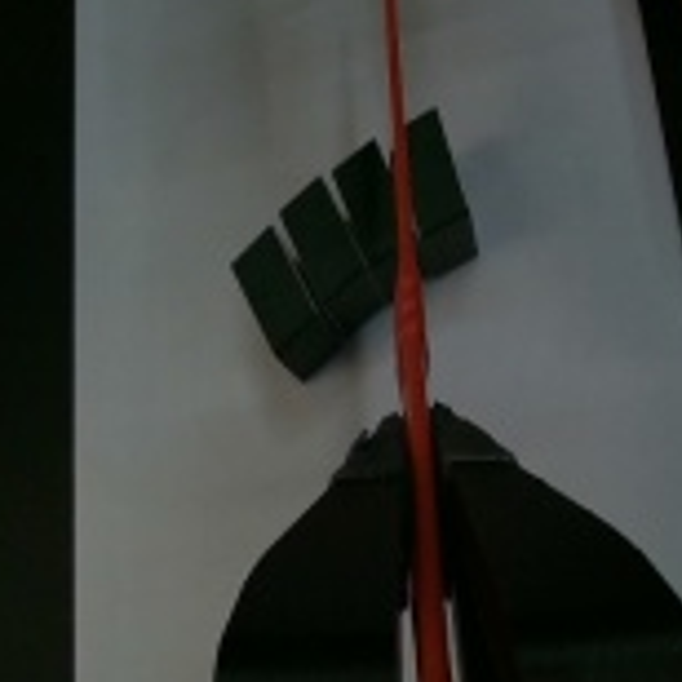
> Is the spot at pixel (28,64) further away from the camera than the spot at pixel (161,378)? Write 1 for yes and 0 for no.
1
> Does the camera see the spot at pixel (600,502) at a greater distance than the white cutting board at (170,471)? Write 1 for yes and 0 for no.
0
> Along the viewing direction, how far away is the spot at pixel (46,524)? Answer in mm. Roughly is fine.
315 millimeters.
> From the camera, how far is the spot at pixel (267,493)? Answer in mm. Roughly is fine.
288 millimeters.
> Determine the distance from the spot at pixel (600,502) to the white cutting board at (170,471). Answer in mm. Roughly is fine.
178 millimeters.
